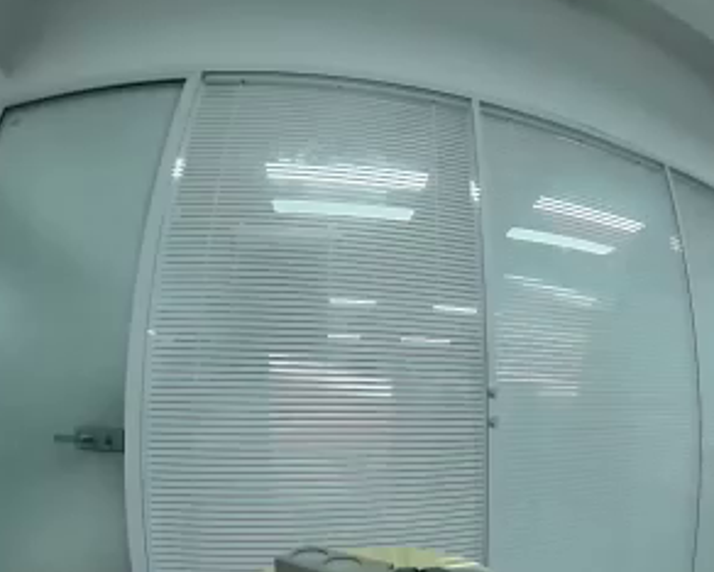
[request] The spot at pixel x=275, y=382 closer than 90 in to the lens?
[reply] yes
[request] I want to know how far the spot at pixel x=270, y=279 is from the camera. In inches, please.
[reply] 45.8 in
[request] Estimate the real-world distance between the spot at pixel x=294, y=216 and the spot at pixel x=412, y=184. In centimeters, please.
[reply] 42.7 cm
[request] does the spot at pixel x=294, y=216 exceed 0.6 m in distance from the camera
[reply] yes
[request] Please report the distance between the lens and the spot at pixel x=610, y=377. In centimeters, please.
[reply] 118.1 cm
